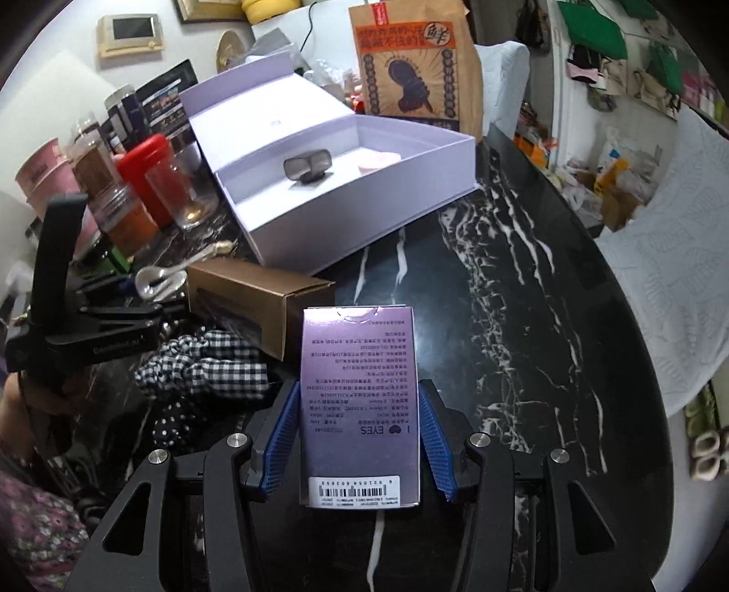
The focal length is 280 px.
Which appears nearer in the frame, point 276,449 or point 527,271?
point 276,449

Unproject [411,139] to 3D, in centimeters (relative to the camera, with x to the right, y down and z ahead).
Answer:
(6.2, -20.3, 28.5)

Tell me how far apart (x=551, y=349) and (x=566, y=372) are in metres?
0.017

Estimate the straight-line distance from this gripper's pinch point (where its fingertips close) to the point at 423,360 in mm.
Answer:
42

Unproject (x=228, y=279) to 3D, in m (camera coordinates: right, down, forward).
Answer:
(-0.072, -0.017, 0.143)

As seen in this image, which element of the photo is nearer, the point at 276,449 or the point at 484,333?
the point at 276,449

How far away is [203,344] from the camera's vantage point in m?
0.151

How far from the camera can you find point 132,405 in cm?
16.7

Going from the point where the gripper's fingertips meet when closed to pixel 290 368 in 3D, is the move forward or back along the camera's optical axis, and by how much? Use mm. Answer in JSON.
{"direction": "forward", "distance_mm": 35}

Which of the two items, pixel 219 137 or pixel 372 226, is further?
pixel 219 137

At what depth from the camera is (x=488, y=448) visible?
0.070 metres

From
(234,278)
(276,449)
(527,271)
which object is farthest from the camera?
(527,271)

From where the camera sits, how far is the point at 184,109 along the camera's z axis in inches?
13.06

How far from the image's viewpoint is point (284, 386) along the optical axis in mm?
109

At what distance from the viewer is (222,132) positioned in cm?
32.4

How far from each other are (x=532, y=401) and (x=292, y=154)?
15.32 inches

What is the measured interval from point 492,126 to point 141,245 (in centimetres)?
63.6

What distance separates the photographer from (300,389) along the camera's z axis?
0.113 metres

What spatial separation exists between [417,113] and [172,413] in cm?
41.4

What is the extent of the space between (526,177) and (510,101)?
1.233ft

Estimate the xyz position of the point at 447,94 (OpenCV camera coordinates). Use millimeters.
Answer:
(110, -267, 259)

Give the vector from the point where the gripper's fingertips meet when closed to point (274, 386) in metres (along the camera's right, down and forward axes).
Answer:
(-0.051, 0.009, 0.028)

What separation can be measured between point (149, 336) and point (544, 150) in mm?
2124

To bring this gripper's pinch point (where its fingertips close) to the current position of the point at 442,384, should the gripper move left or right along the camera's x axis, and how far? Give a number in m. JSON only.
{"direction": "right", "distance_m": 0.043}

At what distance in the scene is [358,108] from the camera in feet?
1.677

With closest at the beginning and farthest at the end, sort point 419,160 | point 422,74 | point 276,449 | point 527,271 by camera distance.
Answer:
point 276,449, point 527,271, point 419,160, point 422,74

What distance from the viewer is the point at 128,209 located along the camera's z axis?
0.936ft
